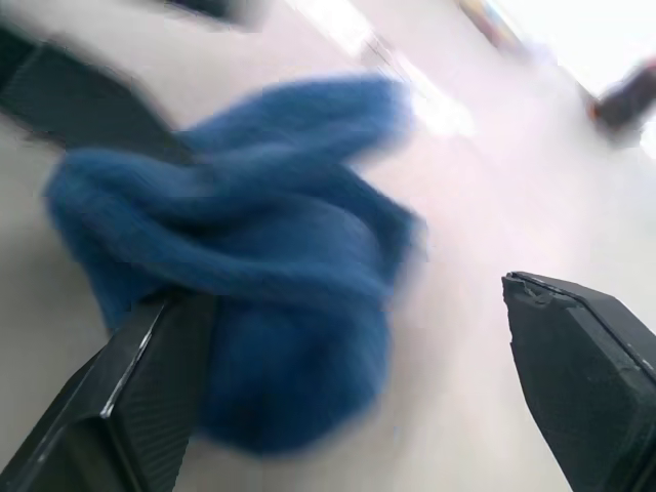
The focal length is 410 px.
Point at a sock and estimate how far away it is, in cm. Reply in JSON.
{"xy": [256, 257], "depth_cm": 8.4}
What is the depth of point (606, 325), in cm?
6.7
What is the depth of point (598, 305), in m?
0.072
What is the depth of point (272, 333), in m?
0.089
